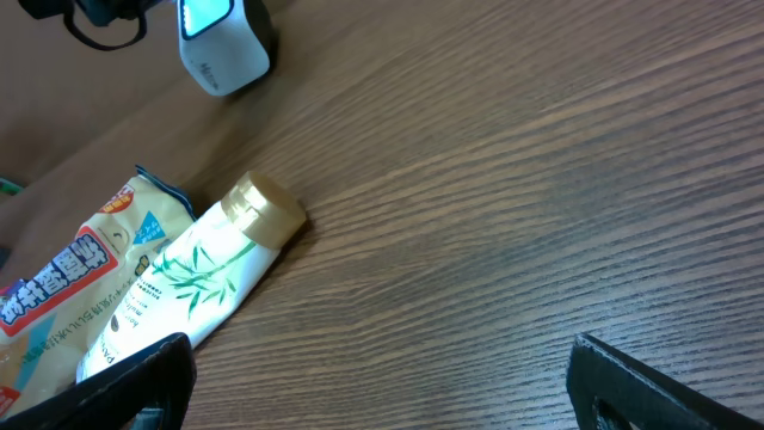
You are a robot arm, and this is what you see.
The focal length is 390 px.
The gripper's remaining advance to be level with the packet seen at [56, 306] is 6.2 inches.
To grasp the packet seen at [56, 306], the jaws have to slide left.
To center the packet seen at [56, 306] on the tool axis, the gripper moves 9.4 inches left and 4.3 inches down.
